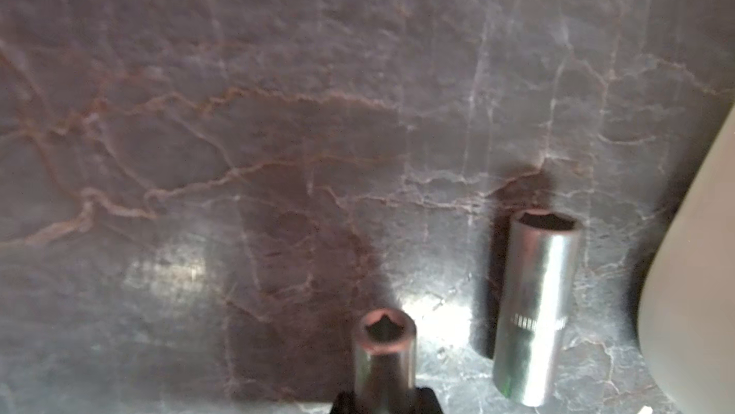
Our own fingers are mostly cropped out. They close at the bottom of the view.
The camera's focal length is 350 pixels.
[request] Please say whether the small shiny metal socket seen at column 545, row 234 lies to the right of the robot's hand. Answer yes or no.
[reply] yes
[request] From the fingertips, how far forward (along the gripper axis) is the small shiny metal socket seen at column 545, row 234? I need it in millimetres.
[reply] Looks like 8 mm.
